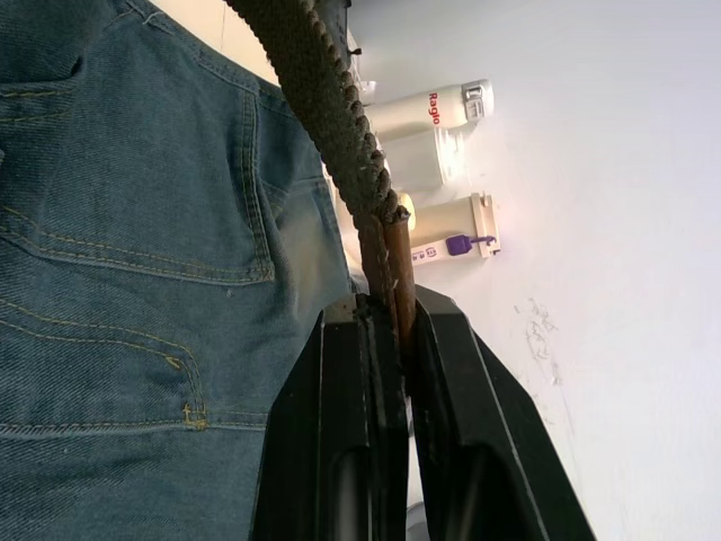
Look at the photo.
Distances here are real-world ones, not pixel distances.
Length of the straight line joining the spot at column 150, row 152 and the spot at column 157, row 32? about 7.7 centimeters
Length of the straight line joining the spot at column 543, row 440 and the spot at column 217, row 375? about 22.7 centimeters
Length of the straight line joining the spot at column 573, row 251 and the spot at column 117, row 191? about 58.5 centimeters
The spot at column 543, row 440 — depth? about 6.0 centimeters
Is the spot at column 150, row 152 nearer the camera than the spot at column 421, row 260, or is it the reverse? the spot at column 150, row 152
